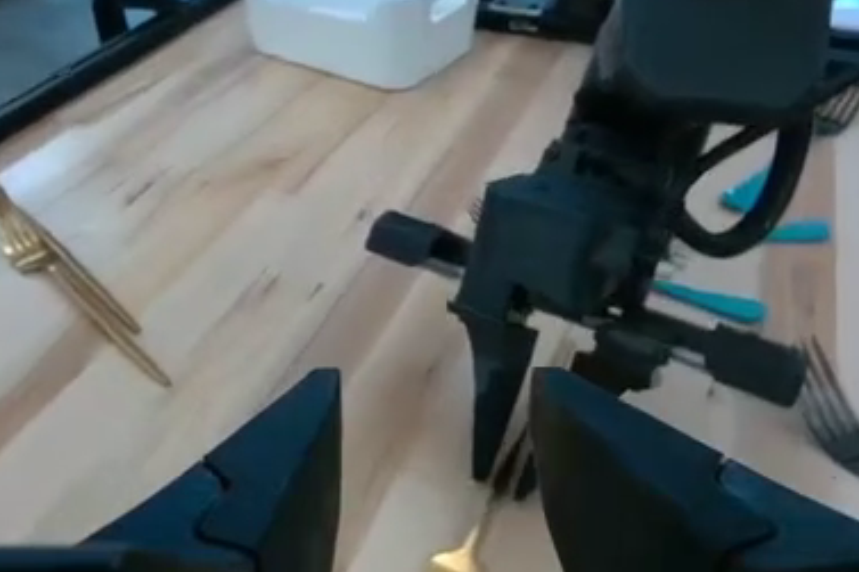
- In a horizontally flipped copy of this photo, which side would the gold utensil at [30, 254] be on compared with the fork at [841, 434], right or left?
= right
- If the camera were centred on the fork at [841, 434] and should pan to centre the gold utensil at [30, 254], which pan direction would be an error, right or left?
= right
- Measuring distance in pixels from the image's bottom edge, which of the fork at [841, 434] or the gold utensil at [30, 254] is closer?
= the fork
